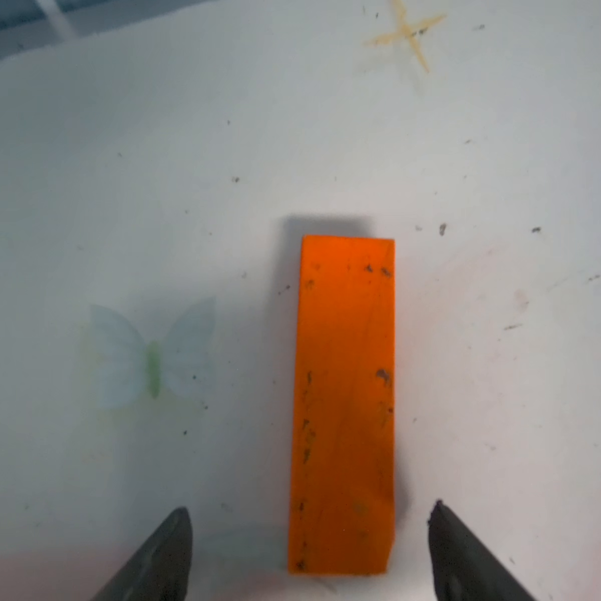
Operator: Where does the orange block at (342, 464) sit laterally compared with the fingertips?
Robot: 0.008 meters right.
